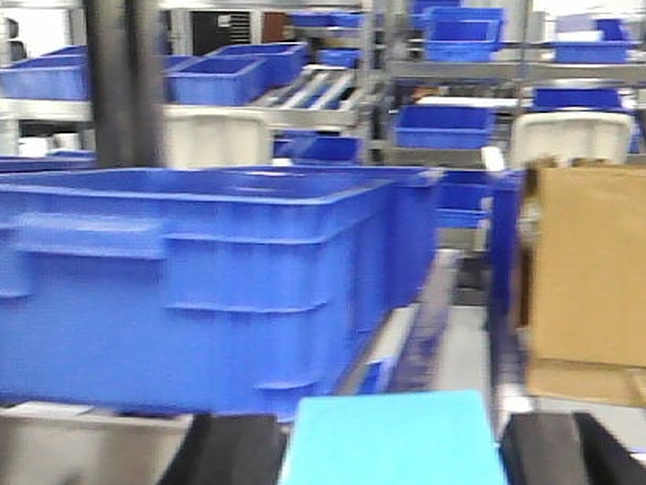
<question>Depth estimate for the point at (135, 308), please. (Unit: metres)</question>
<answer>0.537m from the camera.</answer>
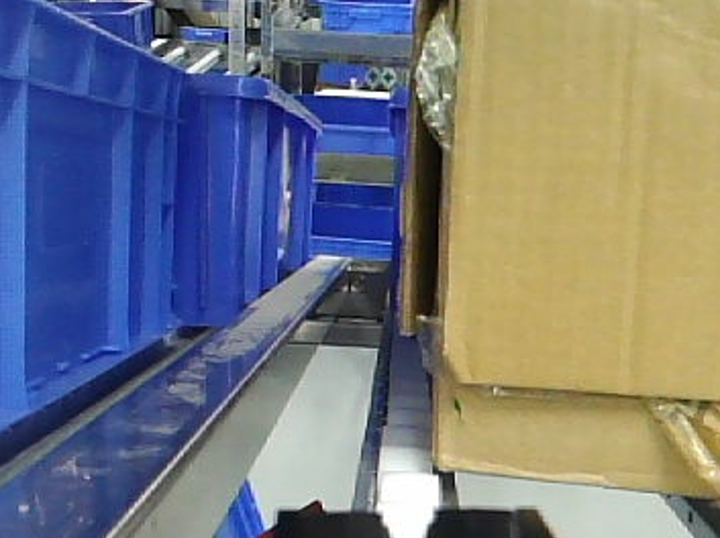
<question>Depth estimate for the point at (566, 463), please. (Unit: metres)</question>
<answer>0.353m from the camera.</answer>
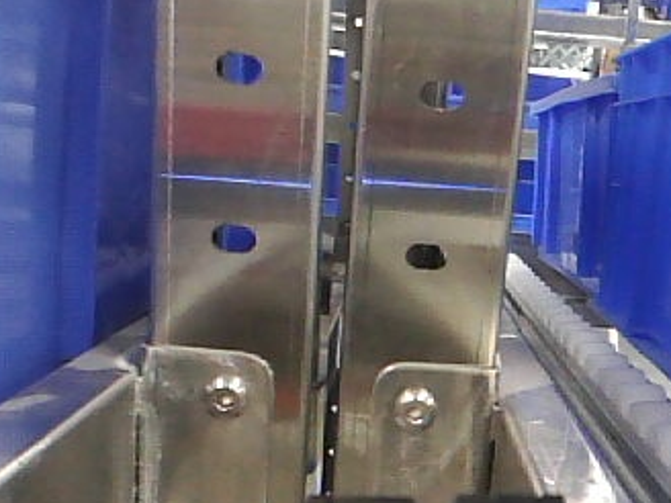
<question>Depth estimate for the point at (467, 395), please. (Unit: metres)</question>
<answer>0.313m from the camera.</answer>
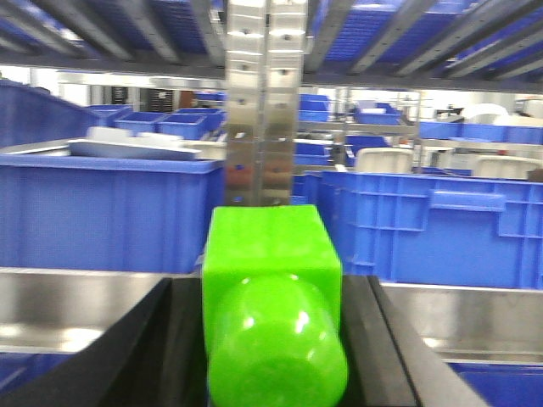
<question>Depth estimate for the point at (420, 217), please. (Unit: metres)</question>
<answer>0.571m from the camera.</answer>
